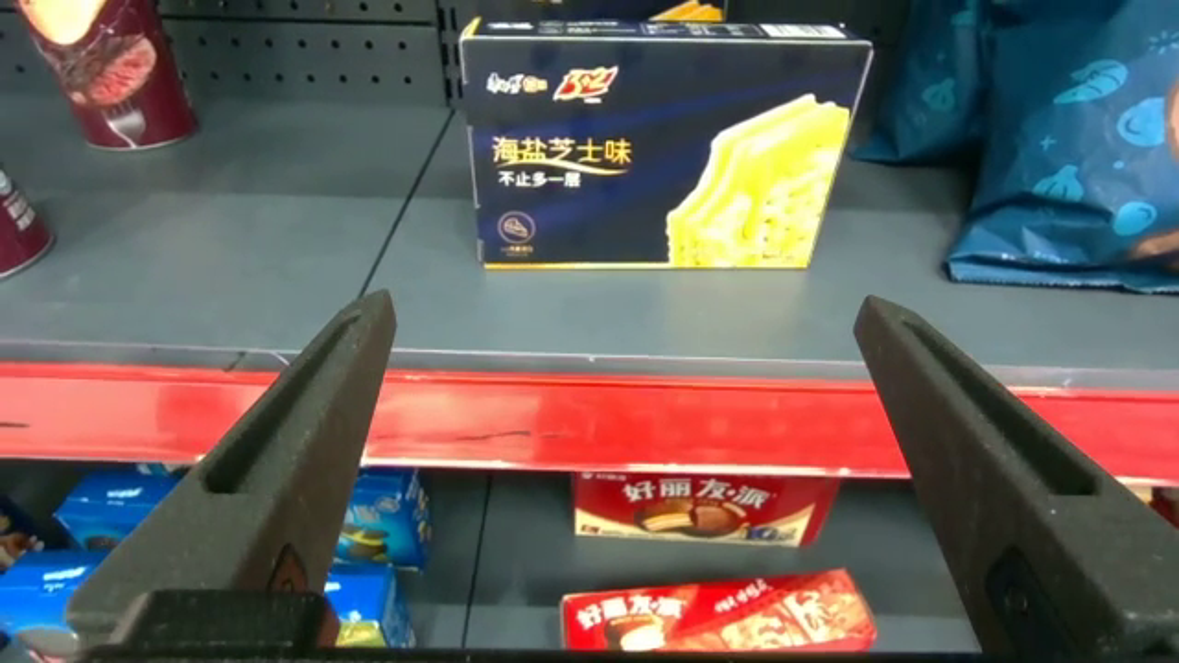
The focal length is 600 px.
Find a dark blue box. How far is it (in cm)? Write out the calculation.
Position in the image: (654, 148)
Opposite edges: (469, 139), (846, 137)
Apparent span = sqrt((846 - 469)**2 + (139 - 137)**2) = 377 px
Physical span ~ 15.7 cm
Depth = focal length * physical span / apparent span = 600 * 15.7 / 377 = 25.0 cm
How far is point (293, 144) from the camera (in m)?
0.393
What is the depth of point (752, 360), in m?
0.239
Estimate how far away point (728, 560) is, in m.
0.599
